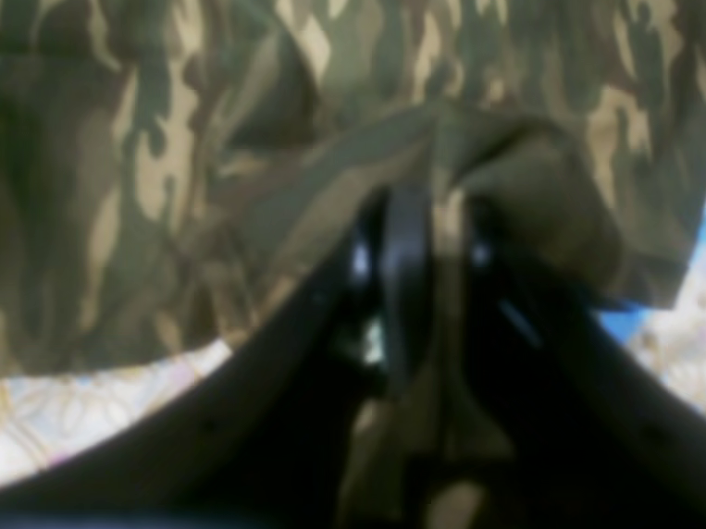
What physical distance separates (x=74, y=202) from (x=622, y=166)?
23.9cm

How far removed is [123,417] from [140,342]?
0.026 m

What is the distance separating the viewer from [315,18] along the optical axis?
0.748ft

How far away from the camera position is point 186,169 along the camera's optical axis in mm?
213

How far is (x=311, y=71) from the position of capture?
0.728 feet

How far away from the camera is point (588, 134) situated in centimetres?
23.3

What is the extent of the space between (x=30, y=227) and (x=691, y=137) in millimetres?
299

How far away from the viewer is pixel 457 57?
0.228 meters

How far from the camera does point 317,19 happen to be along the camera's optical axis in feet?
0.747

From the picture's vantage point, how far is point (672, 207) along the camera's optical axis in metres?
0.227

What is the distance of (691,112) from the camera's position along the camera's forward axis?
23.9 cm

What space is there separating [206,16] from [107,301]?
0.126 m

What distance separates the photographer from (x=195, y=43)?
0.225m

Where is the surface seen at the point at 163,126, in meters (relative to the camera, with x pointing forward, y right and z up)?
(0.218, -0.075, 0.056)

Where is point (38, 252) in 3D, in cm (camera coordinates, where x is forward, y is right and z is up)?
(20.8, -11.5, 0.5)

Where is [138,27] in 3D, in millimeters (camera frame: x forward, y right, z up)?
(227, -89, 101)

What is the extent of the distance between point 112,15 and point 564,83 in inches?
8.19

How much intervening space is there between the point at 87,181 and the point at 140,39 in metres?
0.065
